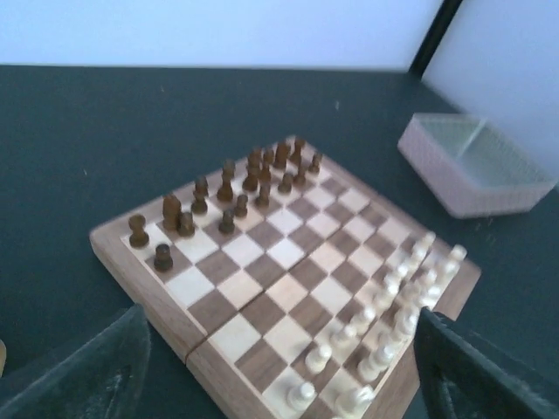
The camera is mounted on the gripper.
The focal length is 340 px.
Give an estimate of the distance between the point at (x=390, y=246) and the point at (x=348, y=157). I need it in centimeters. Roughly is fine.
Roughly 19 centimeters in a straight line.
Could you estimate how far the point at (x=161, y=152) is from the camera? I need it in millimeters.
It's 429 millimeters away.
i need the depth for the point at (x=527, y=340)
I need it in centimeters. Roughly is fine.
Roughly 36 centimeters from the viewpoint.
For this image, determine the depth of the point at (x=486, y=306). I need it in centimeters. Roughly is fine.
38 centimeters or so.
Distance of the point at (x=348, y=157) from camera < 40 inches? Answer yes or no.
yes
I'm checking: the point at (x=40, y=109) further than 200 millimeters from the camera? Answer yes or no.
yes
